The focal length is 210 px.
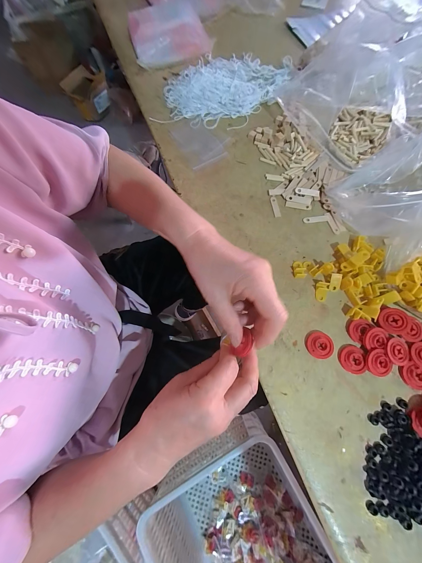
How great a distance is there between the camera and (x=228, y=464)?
0.837m

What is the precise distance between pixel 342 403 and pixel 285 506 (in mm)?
859

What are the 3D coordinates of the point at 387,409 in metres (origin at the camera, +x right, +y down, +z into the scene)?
(0.206, 0.149, 0.249)

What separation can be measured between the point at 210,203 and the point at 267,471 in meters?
1.000

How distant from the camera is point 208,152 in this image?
0.390 meters

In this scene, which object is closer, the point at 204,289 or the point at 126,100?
the point at 204,289

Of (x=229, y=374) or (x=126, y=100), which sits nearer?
(x=229, y=374)

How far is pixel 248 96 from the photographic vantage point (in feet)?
1.352

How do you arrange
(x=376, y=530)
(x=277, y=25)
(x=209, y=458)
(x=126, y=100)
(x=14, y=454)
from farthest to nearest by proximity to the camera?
1. (x=126, y=100)
2. (x=209, y=458)
3. (x=277, y=25)
4. (x=376, y=530)
5. (x=14, y=454)

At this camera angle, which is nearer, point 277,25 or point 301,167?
point 301,167

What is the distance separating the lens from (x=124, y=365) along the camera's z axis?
357 millimetres

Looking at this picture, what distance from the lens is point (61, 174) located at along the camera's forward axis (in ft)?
0.821

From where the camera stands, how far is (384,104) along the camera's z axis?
37.7 cm

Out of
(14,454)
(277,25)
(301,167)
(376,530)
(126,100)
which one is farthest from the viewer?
(126,100)

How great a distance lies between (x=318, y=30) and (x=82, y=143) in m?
0.631

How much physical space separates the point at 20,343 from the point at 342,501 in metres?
0.361

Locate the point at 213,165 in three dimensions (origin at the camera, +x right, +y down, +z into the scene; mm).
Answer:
(5, -206, 379)

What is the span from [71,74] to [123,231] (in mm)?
1061

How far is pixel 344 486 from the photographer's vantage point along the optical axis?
0.230 m

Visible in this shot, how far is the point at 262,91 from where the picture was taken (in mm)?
421

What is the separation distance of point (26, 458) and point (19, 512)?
0.066 m

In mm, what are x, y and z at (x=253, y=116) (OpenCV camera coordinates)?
(81, -315, 407)

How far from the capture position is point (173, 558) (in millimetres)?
603
